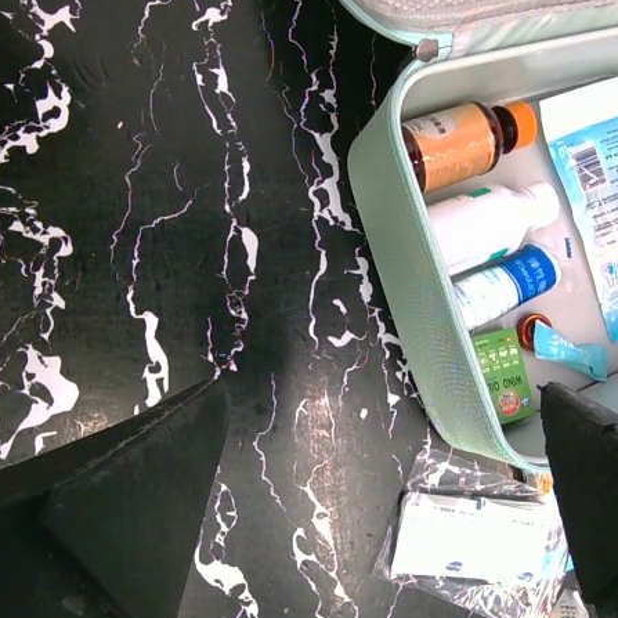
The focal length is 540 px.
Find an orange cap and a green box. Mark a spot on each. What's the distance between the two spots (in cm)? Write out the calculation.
Orange cap: pixel (521, 111), depth ≈ 33.4 cm
Green box: pixel (498, 349), depth ≈ 33.9 cm
Gap in the image plane ≈ 14.9 cm
Depth gap = 33.9 − 33.4 = 0.5 cm
Distance = √(gap in the image plane² + depth gap²) = √(14.9² + 0.5²) = 14.9 cm
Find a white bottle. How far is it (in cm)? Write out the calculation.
Location: (483, 224)
Opposite edges: (486, 186), (508, 253)
Apparent span = √((508 − 486)² + (253 − 186)²) = 71 px
Real span ≈ 4.2 cm
Depth = focal length × real span / apparent span = 540 × 4.2 / 71 = 31.9 cm
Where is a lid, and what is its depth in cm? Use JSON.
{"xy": [445, 21], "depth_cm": 26.1}
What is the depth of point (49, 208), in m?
0.286
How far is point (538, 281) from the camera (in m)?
0.337
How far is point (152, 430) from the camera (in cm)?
10.3
